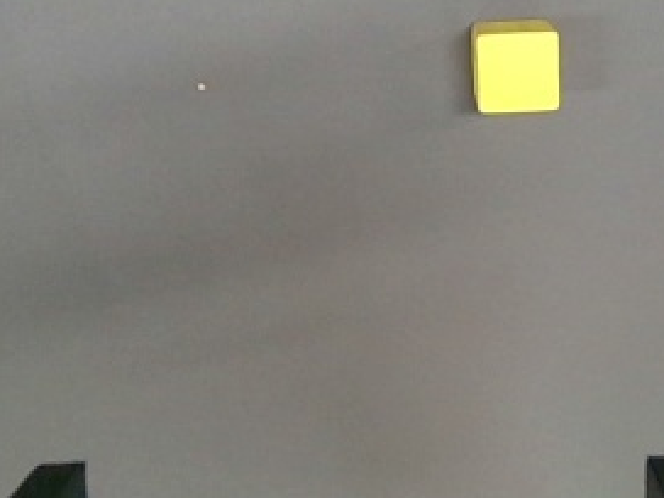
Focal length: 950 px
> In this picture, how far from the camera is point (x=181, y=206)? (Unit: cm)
Close to 65.8 centimeters.
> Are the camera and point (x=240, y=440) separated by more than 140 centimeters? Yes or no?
no
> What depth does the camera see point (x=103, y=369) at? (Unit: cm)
The depth is 71.1 centimeters.
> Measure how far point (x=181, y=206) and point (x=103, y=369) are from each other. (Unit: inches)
~5.5 inches
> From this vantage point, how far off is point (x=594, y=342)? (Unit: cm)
Looks like 67.4 centimeters.
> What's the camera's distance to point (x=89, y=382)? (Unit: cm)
71.6 centimeters, roughly.
